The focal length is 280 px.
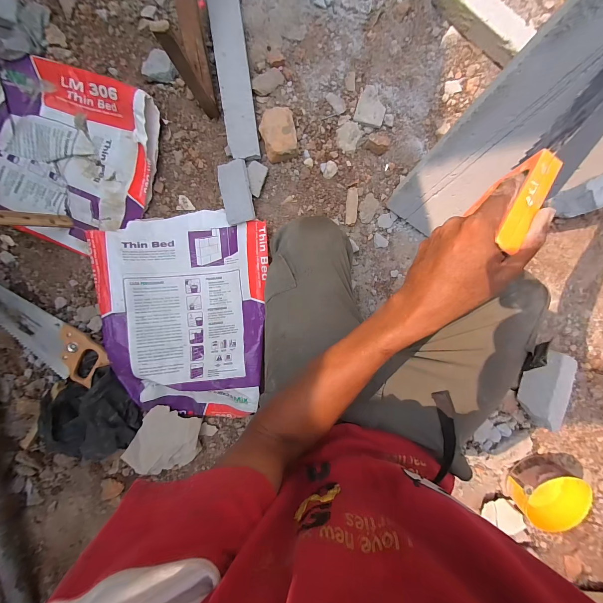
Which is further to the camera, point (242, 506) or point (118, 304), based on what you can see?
point (118, 304)

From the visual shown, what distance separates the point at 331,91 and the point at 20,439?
4.106ft

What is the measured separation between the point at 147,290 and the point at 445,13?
39.95 inches

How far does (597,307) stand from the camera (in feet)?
2.62

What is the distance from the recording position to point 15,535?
757 mm

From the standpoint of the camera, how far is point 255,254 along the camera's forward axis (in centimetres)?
69.3

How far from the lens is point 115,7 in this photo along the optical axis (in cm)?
67.3

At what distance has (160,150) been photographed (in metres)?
0.70

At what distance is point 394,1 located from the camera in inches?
27.10

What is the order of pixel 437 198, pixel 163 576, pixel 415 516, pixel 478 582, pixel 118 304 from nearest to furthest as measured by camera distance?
pixel 163 576, pixel 478 582, pixel 415 516, pixel 437 198, pixel 118 304

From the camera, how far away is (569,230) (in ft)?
2.56

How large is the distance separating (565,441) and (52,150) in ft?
5.22

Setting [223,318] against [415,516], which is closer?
[415,516]

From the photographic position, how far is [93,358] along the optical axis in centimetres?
71.6

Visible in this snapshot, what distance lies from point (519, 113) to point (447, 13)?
551mm

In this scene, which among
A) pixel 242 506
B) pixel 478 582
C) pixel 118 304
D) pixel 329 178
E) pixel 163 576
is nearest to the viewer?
pixel 163 576

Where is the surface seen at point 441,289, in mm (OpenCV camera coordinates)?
(128, -11, 255)

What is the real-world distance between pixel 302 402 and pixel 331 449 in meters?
0.16

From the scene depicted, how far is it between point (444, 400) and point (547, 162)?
33.5 centimetres

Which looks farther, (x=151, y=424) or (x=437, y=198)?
(x=151, y=424)

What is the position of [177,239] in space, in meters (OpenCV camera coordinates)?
(-0.314, -0.157, 0.707)

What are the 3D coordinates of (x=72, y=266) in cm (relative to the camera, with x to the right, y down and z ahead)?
(-59.6, -9.0, 72.4)

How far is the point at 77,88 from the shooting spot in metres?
0.67
